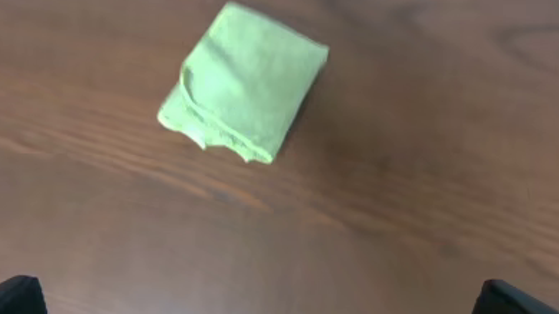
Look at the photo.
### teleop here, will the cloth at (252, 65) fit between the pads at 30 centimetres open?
Yep.

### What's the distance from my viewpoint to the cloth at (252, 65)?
452 millimetres.

